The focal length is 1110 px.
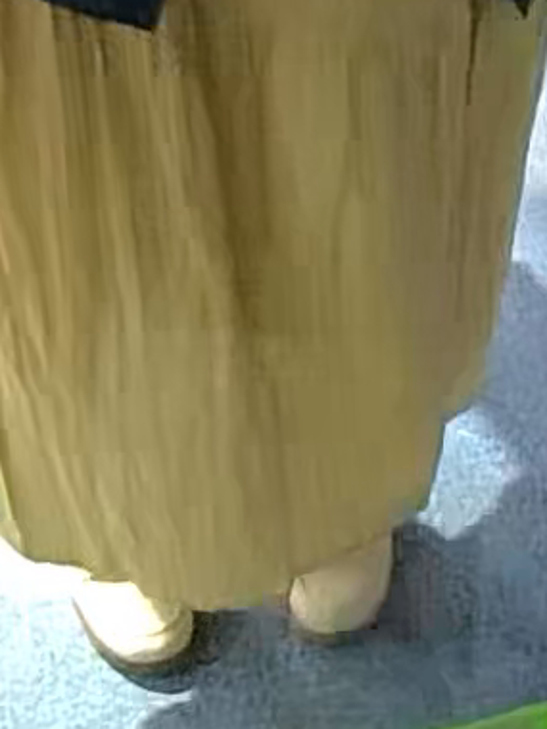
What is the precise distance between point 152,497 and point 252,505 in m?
0.068

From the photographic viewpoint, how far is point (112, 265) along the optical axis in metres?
0.623

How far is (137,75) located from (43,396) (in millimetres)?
200

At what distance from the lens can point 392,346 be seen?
69.3 centimetres

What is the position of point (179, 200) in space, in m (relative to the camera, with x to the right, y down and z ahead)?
(-0.047, -0.084, 0.607)

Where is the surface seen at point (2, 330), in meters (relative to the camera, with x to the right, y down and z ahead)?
(-0.150, -0.016, 0.654)

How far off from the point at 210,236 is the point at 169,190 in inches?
1.32

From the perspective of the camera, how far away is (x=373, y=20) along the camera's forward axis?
0.545 meters

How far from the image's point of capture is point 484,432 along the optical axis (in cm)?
101.3

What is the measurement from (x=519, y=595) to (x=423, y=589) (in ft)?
0.280

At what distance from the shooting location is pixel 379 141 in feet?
1.919

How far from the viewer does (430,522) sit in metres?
0.969

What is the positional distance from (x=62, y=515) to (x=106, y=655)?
232mm

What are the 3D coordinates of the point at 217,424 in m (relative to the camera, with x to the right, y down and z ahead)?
(-0.033, 0.038, 0.683)

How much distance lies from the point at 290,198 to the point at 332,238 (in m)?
0.032

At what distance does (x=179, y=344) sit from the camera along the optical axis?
65.0 cm

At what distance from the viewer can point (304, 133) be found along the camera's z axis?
1.985ft

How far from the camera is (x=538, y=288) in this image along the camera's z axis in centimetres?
109.2
